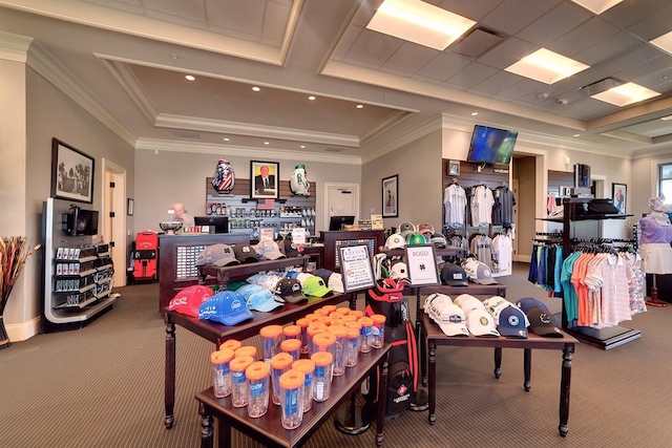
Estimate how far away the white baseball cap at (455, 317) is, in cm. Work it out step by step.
Edge pixels: (452, 302), (452, 336)
Physical size ~ 21.1 cm
Size in pixels = 336 - 302 = 34 px
Focal length ~ 280 px
Depth = focal length * physical size / size in pixels = 280 * 21.1 / 34 = 173.8 cm
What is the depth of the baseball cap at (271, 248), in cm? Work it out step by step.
Edge pixels: (253, 246), (285, 256)
Physical size ~ 28.7 cm
Size in pixels = sqrt((285 - 253)**2 + (256 - 246)**2) = 34 px
Depth = focal length * physical size / size in pixels = 280 * 28.7 / 34 = 236.4 cm
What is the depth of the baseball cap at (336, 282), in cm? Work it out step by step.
Edge pixels: (335, 272), (335, 292)
Physical size ~ 15.0 cm
Size in pixels = 292 - 272 = 20 px
Depth = focal length * physical size / size in pixels = 280 * 15.0 / 20 = 210.0 cm
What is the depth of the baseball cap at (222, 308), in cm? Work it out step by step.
Edge pixels: (198, 309), (253, 315)
Physical size ~ 28.5 cm
Size in pixels = sqrt((253 - 198)**2 + (315 - 309)**2) = 55 px
Depth = focal length * physical size / size in pixels = 280 * 28.5 / 55 = 145.1 cm
